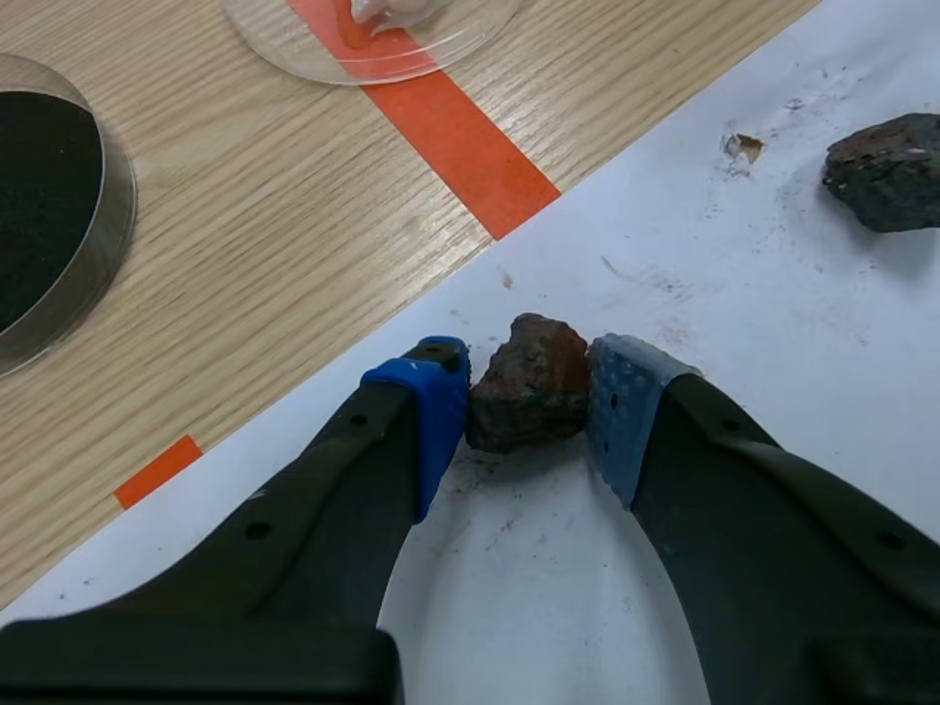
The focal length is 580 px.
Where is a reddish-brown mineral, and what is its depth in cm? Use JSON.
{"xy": [533, 384], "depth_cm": 12.2}
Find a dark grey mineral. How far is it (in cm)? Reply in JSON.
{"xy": [890, 172], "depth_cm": 11.9}
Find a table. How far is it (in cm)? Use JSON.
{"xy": [265, 250], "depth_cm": 13.8}
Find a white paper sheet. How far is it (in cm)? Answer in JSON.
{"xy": [764, 338], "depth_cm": 12.4}
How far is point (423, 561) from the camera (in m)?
0.115
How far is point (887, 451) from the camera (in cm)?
11.5
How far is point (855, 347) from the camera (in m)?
0.122
